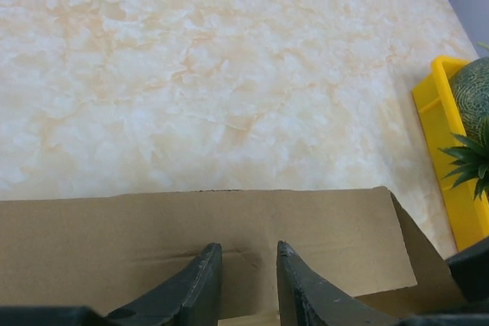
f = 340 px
### my fingertips and the yellow tray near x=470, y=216, less than 0.58 m apart? (Y/N)
Y

### How far do the fingertips need to slide left or right to match up with the cardboard near x=96, y=252 (m)?
Close to 0.064 m left.

